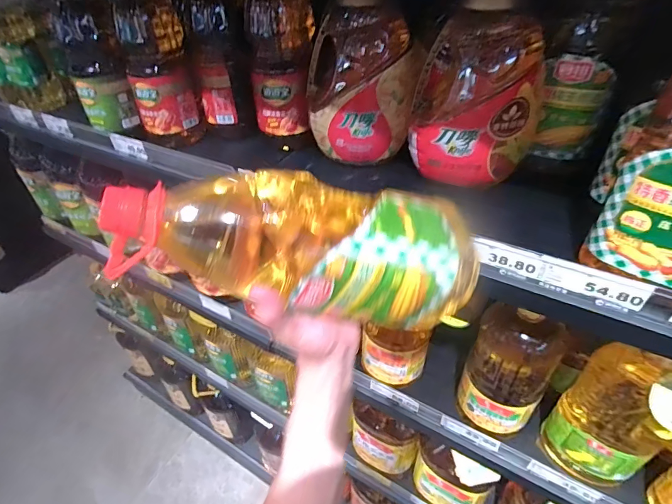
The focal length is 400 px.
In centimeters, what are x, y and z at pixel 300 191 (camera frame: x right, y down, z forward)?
(-2.9, -4.7, 31.6)

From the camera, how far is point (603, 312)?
1.373 feet

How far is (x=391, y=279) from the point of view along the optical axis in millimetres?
312

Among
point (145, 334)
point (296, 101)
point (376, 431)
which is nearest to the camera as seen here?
point (296, 101)

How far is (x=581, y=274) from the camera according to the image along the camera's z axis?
0.410 meters

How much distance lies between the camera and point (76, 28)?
58.1 centimetres

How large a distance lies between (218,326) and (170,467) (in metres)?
0.825

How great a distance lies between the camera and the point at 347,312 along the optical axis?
0.331 meters

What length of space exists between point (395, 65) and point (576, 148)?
262mm

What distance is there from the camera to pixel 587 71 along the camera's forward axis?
1.610 feet

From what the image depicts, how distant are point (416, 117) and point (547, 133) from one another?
0.172m

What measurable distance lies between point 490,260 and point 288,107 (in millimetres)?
381

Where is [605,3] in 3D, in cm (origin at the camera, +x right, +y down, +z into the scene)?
(29.4, -27.4, 47.0)

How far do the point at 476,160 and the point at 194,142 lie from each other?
1.639 ft

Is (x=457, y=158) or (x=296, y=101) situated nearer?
(x=457, y=158)

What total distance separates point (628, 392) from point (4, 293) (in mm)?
2527

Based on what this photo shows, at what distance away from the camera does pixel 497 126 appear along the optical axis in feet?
1.592

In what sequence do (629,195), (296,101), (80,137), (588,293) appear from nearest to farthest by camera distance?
(629,195)
(588,293)
(296,101)
(80,137)

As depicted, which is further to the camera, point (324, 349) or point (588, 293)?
point (588, 293)

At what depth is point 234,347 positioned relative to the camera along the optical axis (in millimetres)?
1054

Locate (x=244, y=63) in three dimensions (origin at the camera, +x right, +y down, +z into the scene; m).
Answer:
(-0.151, -0.309, 0.651)

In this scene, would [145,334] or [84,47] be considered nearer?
[84,47]

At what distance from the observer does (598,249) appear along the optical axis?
41.8cm
